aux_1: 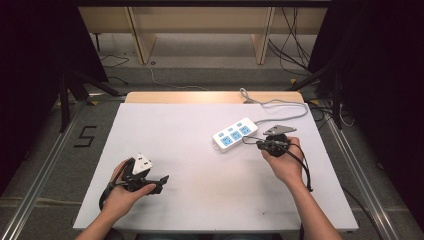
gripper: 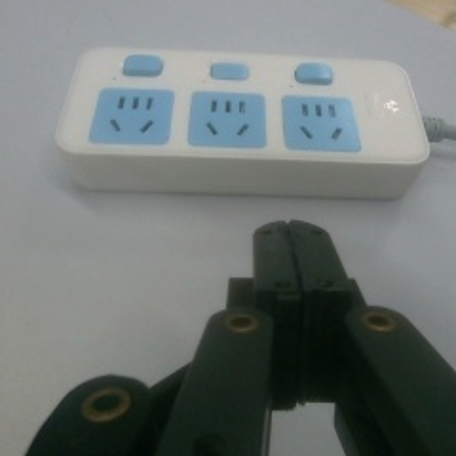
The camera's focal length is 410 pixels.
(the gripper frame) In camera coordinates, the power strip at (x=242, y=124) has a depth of 0.186m.
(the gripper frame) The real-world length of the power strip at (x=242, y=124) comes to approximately 0.164m.
